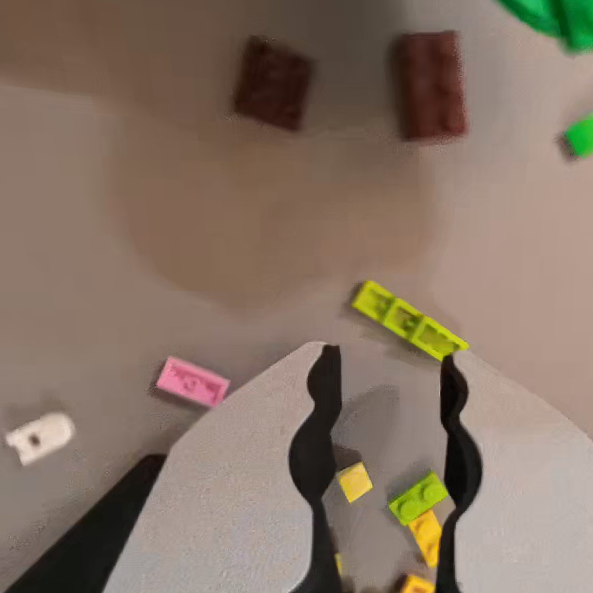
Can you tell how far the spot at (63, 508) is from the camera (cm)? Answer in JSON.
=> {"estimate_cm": 15.4}
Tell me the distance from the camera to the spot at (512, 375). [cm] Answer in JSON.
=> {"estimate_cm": 15.7}
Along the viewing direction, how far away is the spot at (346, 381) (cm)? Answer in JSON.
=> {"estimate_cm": 15.6}
